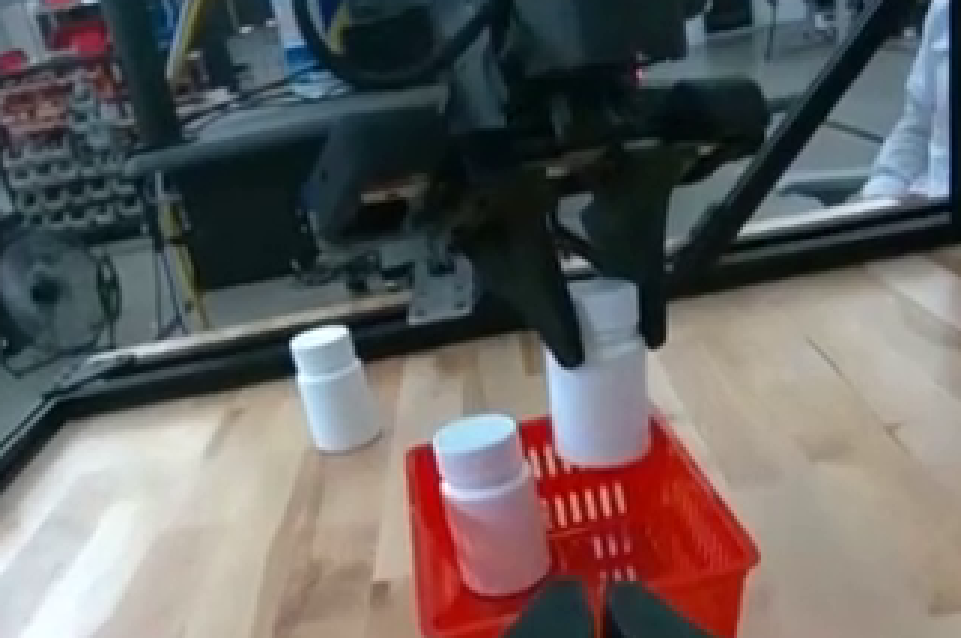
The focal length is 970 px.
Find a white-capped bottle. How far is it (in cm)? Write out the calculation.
Pixel: (493, 514)
Endpoints: (445, 516), (536, 495)
Span in pixels = √((536 - 445)² + (516 - 495)²) = 93 px
Physical span ≈ 3.7 cm
Depth = focal length × physical span / span in pixels = 970 × 3.7 / 93 = 38.6 cm
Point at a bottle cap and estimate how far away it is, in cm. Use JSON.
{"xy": [476, 445], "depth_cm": 36.9}
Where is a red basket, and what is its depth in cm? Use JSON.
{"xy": [640, 520], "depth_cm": 41.3}
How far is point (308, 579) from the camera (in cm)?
46.6
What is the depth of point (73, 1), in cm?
350.3
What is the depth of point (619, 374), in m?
0.384
